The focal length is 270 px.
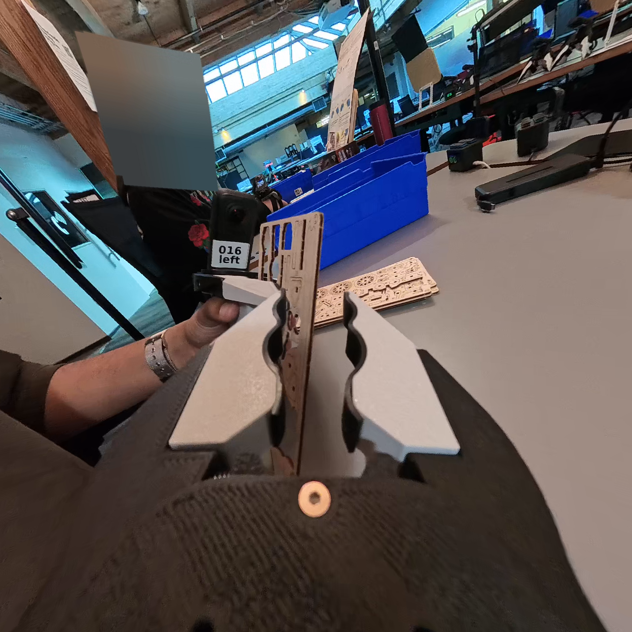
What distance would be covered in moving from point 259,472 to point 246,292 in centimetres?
14.4

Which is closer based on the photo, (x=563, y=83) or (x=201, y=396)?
(x=201, y=396)

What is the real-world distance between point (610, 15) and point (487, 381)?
2.116 metres

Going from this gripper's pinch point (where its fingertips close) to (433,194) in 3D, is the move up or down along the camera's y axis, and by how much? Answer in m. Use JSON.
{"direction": "up", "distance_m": 0.252}

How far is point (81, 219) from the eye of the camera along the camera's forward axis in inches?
31.76

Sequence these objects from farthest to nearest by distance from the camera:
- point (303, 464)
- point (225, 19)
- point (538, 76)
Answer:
point (225, 19) > point (538, 76) > point (303, 464)

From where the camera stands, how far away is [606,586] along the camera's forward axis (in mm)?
106

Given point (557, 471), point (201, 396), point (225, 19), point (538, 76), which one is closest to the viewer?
point (201, 396)

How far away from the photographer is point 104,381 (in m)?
0.315

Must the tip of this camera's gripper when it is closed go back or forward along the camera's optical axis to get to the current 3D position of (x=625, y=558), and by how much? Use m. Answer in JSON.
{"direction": "back", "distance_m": 0.044}

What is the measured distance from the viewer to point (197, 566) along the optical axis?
4.2cm

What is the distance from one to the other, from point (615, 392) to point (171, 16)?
6529 mm

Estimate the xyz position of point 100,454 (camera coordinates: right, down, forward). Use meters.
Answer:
(-0.285, 0.183, 0.350)

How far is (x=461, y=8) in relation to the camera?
4.773 m

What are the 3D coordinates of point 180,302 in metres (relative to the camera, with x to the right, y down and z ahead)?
(-0.517, -0.052, 1.009)

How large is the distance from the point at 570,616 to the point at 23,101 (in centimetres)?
658.3

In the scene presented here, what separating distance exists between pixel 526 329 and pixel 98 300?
939 mm

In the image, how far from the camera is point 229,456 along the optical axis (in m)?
0.064

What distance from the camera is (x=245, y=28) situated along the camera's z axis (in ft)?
14.969

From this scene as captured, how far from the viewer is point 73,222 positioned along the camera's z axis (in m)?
4.076

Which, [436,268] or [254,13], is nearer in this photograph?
[436,268]

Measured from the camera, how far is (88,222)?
818 millimetres

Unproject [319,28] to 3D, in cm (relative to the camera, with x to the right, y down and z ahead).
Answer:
(6.9, -524.9, 484.6)

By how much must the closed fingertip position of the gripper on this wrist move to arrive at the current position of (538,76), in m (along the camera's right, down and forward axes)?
(1.203, -1.285, 1.285)

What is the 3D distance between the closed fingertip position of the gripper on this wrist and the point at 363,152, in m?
0.902

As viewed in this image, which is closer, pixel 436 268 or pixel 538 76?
pixel 436 268

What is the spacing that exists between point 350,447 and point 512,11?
2.340 m
